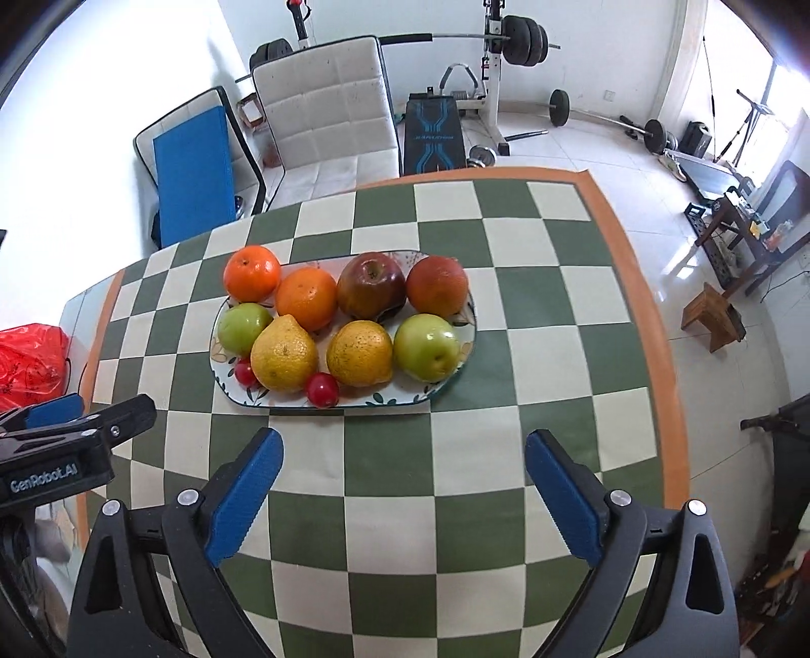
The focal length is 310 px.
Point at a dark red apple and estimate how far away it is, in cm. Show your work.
Position in the image: (371, 285)
Opposite edges: (337, 286), (405, 286)
Size in pixels = 405 - 337 = 68 px
True size ≈ 6.1 cm
Depth = focal length × true size / size in pixels = 310 × 6.1 / 68 = 27.8 cm
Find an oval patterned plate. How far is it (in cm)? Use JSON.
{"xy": [355, 400], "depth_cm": 26.3}
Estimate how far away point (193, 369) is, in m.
0.32
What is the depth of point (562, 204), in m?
0.36
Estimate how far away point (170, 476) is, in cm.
27.2
